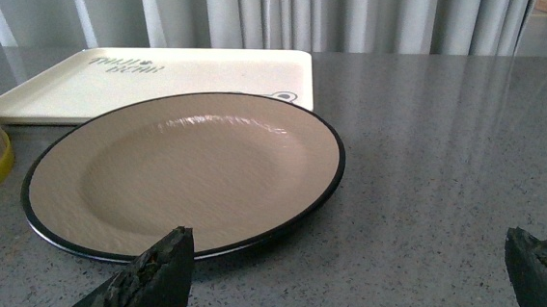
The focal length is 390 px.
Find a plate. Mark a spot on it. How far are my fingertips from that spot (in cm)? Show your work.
Where the fingertips would meet: pixel (339, 239), depth ≈ 10.0 cm
Plate: pixel (184, 168), depth ≈ 32.2 cm
Ahead = object depth - fingertip depth = 32.2 - 10.0 = 22.2 cm
Right of the fingertips ≈ -11.2 cm
Down from the fingertips ≈ -0.9 cm
Straight-line distance = sqrt(ahead^2 + right^2 + down^2) = sqrt(22.2^2 + (-11.2)^2 + (-0.9)^2) = 24.9 cm
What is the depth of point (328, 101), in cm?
51.2
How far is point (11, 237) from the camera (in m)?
0.279
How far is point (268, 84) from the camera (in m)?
0.549
